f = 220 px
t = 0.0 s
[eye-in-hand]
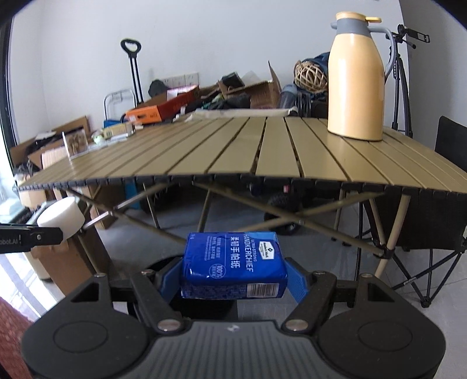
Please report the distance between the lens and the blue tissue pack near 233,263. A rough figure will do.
0.13m

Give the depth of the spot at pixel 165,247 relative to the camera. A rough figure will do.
0.91m

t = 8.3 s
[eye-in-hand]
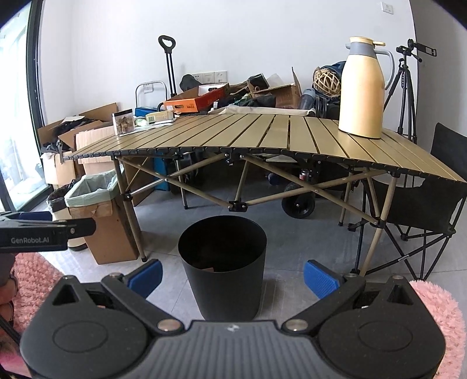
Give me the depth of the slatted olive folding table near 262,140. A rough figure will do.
0.45m

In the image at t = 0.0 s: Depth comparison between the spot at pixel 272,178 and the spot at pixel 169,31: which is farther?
the spot at pixel 169,31

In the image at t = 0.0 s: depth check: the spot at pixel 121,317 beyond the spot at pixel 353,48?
no

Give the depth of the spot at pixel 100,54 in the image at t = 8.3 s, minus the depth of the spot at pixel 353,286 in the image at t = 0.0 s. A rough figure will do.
1.18m

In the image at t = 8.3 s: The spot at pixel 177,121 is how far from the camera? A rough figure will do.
0.82m

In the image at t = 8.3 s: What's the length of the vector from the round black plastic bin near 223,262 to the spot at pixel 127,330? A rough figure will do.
0.64m

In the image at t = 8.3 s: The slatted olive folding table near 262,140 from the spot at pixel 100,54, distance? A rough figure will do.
1.94m

